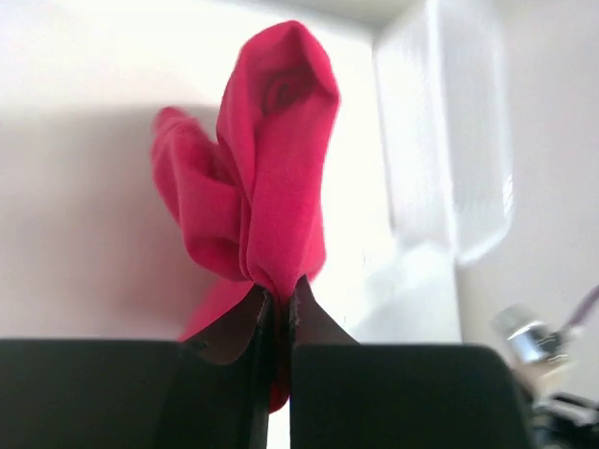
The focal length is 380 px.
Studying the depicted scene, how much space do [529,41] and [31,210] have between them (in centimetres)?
70.2

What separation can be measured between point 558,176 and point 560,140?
5.7 centimetres

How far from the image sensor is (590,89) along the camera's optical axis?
55.9 cm

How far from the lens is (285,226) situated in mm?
127

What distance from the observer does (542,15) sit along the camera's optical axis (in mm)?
577

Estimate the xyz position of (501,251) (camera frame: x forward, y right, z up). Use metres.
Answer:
(0.694, 0.374, -0.050)

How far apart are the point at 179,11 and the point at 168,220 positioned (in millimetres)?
180

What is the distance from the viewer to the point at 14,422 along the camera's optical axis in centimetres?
3.0

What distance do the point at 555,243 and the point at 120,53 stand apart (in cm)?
68.7

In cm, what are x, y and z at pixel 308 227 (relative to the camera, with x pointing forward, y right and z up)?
(12.9, 0.3, -0.1)

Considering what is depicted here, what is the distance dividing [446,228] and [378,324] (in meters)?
0.165

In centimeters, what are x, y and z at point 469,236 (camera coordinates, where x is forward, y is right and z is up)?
(59.7, 27.0, -1.8)

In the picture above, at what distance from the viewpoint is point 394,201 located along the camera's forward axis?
0.567 meters

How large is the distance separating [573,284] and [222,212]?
0.692 metres

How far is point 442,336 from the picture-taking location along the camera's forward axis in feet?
2.271

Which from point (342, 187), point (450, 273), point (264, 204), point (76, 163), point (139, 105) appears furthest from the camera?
point (450, 273)

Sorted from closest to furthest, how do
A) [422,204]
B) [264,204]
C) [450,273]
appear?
1. [264,204]
2. [422,204]
3. [450,273]

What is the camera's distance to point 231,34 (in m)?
0.362

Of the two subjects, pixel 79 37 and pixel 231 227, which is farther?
pixel 79 37

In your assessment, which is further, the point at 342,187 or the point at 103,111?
the point at 342,187

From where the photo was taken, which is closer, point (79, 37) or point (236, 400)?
point (236, 400)

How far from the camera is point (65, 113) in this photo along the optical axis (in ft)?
0.838

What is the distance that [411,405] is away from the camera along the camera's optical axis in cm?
3.0
